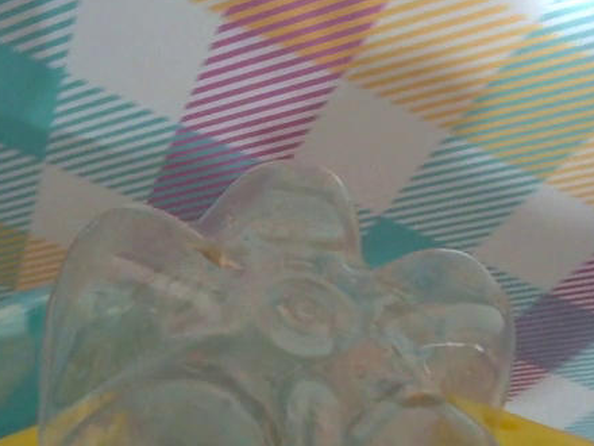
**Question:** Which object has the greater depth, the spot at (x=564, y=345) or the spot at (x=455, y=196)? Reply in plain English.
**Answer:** Between the spot at (x=564, y=345) and the spot at (x=455, y=196), the more distant from the lens is the spot at (x=564, y=345).

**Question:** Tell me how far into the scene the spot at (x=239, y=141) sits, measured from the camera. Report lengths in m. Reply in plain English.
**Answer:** By my estimate, the spot at (x=239, y=141) is 0.398 m from the camera.

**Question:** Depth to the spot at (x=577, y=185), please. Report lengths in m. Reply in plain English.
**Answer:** From where the picture was taken, the spot at (x=577, y=185) is about 0.406 m away.

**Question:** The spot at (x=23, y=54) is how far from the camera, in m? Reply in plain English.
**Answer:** The distance from the camera to the spot at (x=23, y=54) is 0.362 m.

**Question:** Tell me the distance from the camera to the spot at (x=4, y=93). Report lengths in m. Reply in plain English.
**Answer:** The distance from the camera to the spot at (x=4, y=93) is 0.382 m.

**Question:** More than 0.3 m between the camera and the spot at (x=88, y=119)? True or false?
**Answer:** True

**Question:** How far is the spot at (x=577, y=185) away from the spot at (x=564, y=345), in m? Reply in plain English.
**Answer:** The estimated distance from the spot at (x=564, y=345) to the spot at (x=577, y=185) is 0.195 m.

